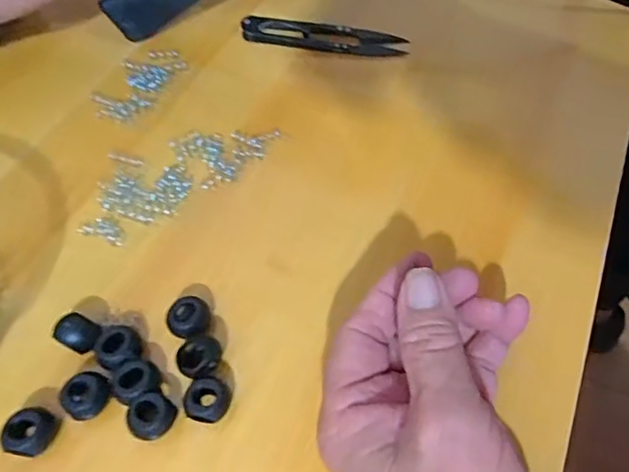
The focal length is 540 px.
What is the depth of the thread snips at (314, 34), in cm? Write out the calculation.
Opposite edges: (240, 24), (409, 43)
Real size ≈ 10.5 cm
Size in the image = √((409 − 240)² + (43 − 24)²) = 170 px
Distance = focal length × real size ÷ size in the image = 540 × 10.5 ÷ 170 = 33.4 cm
